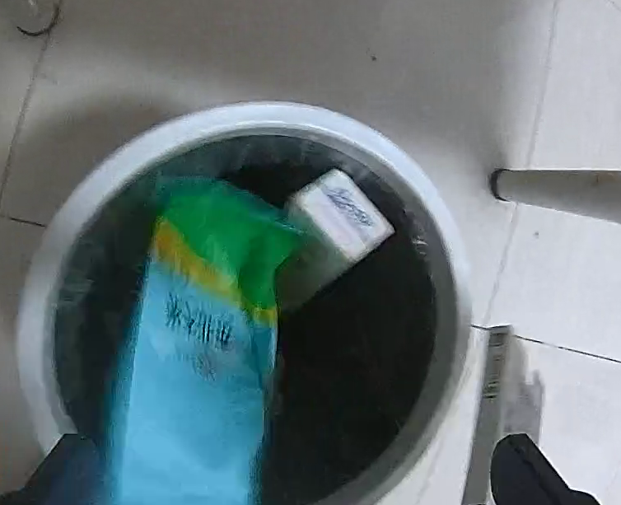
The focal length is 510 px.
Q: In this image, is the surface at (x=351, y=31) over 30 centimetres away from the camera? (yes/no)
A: Yes
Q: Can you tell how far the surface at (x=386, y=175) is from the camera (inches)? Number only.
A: 11
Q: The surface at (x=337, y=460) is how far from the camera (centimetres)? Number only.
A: 32
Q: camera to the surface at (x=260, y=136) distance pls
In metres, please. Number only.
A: 0.28
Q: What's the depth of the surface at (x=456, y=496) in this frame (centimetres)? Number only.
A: 70
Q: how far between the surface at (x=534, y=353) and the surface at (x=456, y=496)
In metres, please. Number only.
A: 0.25
